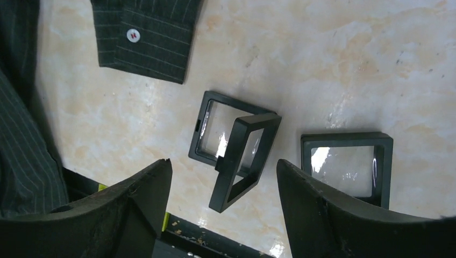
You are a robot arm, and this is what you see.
If I crop the image to keep only what lies left of the gripper, will the white button @ (133,36) still be in the crop? -> yes
From the viewpoint of someone looking out from the camera, is the cloth @ (34,193) on their left or right? -> left
Which way should the wrist camera pan, left or right, to push the garment @ (152,57) out of the image soonest? -> right
In standard image coordinates, is the x value of the garment @ (152,57) less than half the image width? -> yes
